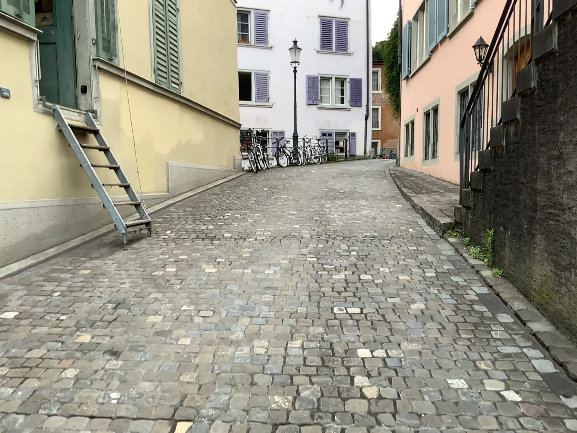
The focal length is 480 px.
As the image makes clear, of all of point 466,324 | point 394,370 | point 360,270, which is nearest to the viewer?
point 394,370

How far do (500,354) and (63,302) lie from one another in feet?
9.62

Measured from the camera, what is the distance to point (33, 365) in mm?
2605

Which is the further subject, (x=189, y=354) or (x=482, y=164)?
(x=482, y=164)

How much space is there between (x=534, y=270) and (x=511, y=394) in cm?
120

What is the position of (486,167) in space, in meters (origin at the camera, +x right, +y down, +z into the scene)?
(1.78, -0.44, 4.19)

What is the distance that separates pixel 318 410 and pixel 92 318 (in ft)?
5.71

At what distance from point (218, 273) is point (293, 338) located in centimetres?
136

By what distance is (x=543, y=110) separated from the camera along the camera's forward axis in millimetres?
3148

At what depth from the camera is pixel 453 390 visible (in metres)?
2.39

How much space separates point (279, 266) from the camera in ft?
14.1

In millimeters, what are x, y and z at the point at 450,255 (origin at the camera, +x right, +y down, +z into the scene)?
(1625, 371, 4664)

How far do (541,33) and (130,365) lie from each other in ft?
10.6

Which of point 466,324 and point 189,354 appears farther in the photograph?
point 466,324

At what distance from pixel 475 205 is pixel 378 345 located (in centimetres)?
227

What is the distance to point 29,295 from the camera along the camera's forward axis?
3648mm

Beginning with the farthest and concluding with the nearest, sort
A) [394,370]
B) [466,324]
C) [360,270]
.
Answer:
[360,270], [466,324], [394,370]

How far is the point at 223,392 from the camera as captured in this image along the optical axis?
7.73ft

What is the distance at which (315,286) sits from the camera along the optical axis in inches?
149

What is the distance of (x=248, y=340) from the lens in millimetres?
2898

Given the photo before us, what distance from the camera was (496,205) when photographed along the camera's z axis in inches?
157

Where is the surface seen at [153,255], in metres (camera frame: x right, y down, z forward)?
(-1.27, 0.37, 4.66)
